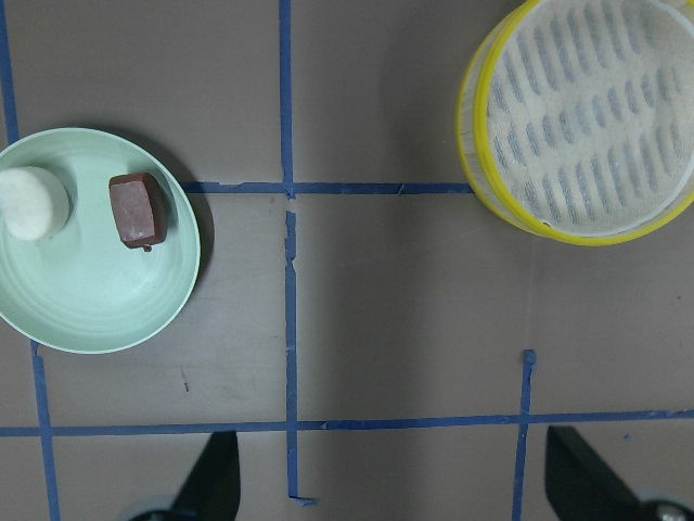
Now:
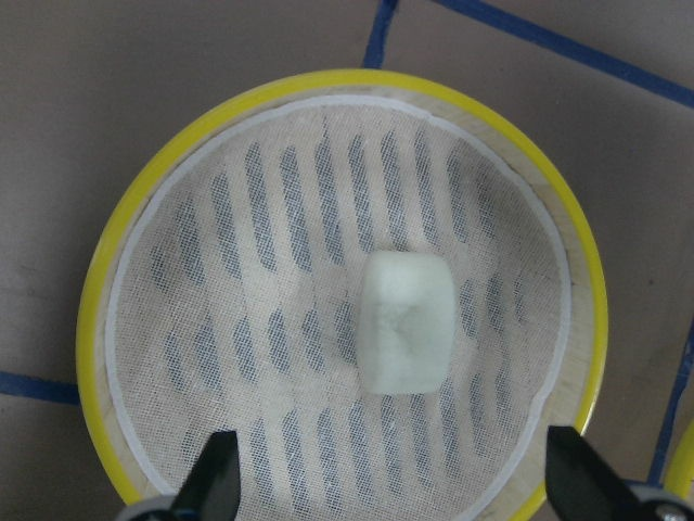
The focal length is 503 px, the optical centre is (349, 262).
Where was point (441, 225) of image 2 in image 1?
[625, 47]
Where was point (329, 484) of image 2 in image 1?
[588, 201]
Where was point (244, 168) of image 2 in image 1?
[518, 43]
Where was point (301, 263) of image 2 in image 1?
[554, 86]
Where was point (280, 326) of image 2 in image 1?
[549, 122]
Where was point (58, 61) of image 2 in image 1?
[408, 17]
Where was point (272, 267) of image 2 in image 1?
[540, 92]
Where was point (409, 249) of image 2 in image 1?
[609, 65]
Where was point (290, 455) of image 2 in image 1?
[565, 189]
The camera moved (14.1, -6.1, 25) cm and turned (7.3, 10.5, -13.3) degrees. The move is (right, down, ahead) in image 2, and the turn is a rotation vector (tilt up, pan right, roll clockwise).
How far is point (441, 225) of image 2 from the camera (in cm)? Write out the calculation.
Same point in image 1: (625, 47)
Lens distortion: small
With the camera's turn undone = (625, 47) rotated by (-7.3, -10.5, 13.3) degrees = (537, 183)
Shift in x = 537 - 441 = 96 px
Pixels from centre = 537 - 349 = 188 px
Depth = (focal length * move right - pixels from centre * move ahead) / shift = (503 * 14.1 - 188 * 25) / 96 = (7092.3 - 4700) / 96 = 2392.3 / 96 = 24.9 cm
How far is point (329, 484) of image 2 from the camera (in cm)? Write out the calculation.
Same point in image 1: (588, 201)
Lens distortion: small
With the camera's turn undone = (588, 201) rotated by (-7.3, -10.5, 13.3) degrees = (483, 309)
Shift in y = 309 - 484 = -175 px
Pixels from centre = 309 - 262 = 47 px
Depth = (focal length * move down - pixels from centre * move ahead) / shift = (503 * (-6.1) - 47 * 25) / (-175) = (-3068.3 - 1175) / (-175) = -4243.3 / (-175) = 24.2 cm
